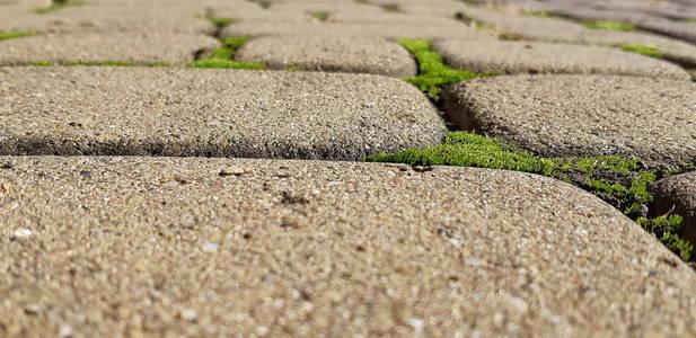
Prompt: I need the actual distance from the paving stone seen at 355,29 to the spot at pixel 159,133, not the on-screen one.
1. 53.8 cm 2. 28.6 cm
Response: 2.

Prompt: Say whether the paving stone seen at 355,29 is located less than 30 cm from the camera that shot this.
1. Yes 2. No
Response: 2.

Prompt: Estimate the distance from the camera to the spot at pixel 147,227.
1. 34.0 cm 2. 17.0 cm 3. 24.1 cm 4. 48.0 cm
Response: 1.

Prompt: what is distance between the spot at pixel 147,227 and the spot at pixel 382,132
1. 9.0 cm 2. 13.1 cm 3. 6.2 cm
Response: 2.

